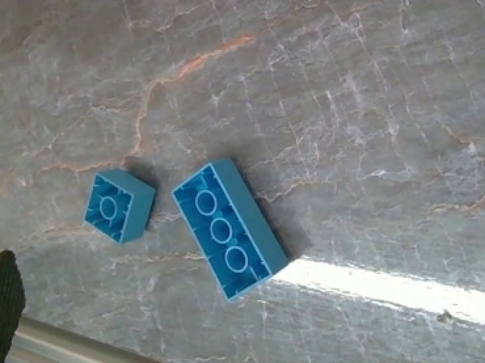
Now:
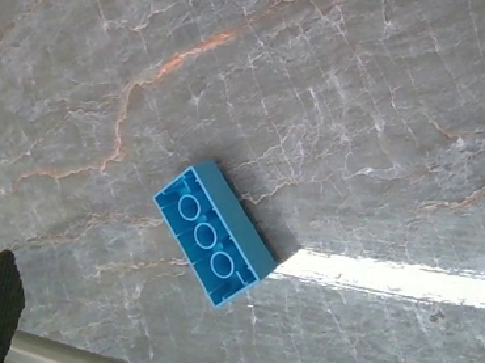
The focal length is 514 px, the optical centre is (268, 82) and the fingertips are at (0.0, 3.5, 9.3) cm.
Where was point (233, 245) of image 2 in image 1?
[248, 241]
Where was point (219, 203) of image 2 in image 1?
[235, 199]
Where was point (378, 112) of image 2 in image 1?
[392, 116]
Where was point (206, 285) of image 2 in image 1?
[220, 278]
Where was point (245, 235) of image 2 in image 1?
[260, 231]
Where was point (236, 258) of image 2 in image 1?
[250, 253]
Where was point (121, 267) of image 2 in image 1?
[136, 260]
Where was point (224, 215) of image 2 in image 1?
[240, 211]
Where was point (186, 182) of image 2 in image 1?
[204, 178]
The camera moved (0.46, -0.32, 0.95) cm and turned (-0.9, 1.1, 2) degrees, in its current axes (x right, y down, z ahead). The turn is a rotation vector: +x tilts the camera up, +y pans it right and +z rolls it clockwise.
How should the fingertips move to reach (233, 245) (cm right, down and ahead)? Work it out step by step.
Same point in image 1: (248, 241)
Lens distortion: small
Corrected for the turn = (248, 241) rotated by (0.9, -1.1, -2) degrees = (244, 233)
Parallax in y = 233 - 245 = -12 px
Pixels from centre = 233 - 82 = 151 px
Depth = (focal length * move down - pixels from centre * move ahead) / parallax = (514 * (-0.32) - 151 * 0.95) / (-12) = (-164.48 - 143.45) / (-12) = -307.93 / (-12) = 25.7 cm
Right of the camera = (x - centre x) * depth / focal length = (233 - 268) * 25.7 / 514 = -1.8 cm
Down from the camera = (y - centre y) * depth / focal length = (245 - 82) * 25.7 / 514 = 8.1 cm
Offset = (right, down, depth) - fingertips = (-1.8, 8.1, 25.7) - (0.0, 3.5, 9.3) = (-1.8, 4.6, 16.4) cm
Between the fingers? no
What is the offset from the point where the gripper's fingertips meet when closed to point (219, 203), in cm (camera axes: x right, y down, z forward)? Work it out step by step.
Same point in image 1: (235, 199)
Lens distortion: small
Corrected for the turn = (235, 199) rotated by (0.9, -1.1, -2) degrees = (229, 192)
Parallax in y = 192 - 203 = -11 px
Pixels from centre = 192 - 82 = 110 px
Depth = (focal length * move down - pixels from centre * move ahead) / parallax = (514 * (-0.32) - 110 * 0.95) / (-11) = (-164.48 - 104.5) / (-11) = -268.98 / (-11) = 24.5 cm
Right of the camera = (x - centre x) * depth / focal length = (219 - 268) * 24.5 / 514 = -2.3 cm
Down from the camera = (y - centre y) * depth / focal length = (203 - 82) * 24.5 / 514 = 5.8 cm
Offset = (right, down, depth) - fingertips = (-2.3, 5.8, 24.5) - (0.0, 3.5, 9.3) = (-2.3, 2.3, 15.2) cm
Between the fingers? no
